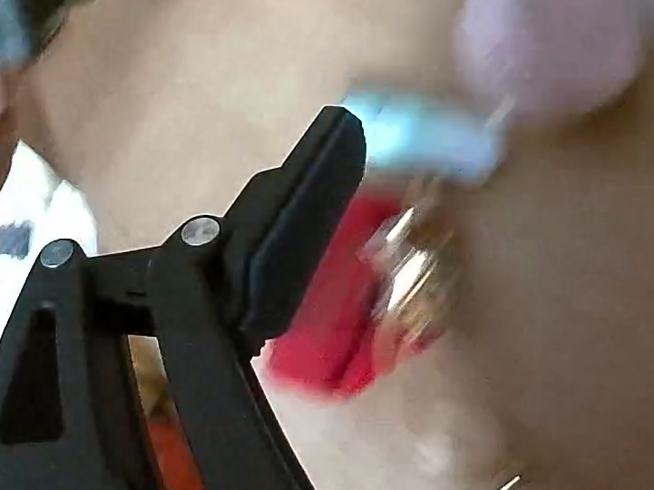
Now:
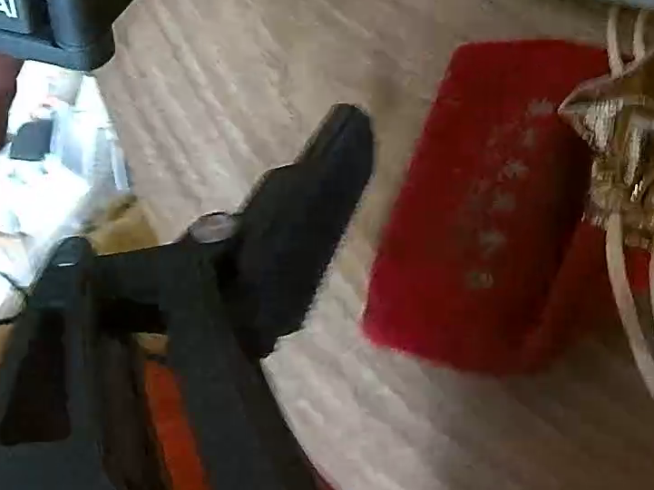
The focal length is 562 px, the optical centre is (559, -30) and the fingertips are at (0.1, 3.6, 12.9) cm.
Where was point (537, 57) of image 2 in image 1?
[361, 209]
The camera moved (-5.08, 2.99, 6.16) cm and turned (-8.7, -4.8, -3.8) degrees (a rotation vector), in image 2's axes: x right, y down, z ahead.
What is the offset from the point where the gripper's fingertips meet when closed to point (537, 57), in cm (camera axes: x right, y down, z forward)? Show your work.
In image 1: (361, 209)
Lens distortion: too large to triangulate
Depth by eye ~ 12.4 cm
Right of the camera = (x - centre x) * depth / focal length = (537 - 559) * 12.4 / 562 = -0.5 cm
Down from the camera = (y - centre y) * depth / focal length = (57 - (-30)) * 12.4 / 562 = 1.9 cm
Offset = (right, down, depth) - fingertips = (-0.5, 1.9, 12.4) - (0.1, 3.6, 12.9) = (-0.6, -1.7, -0.5) cm
Would closing now pinch that exact spot? maybe
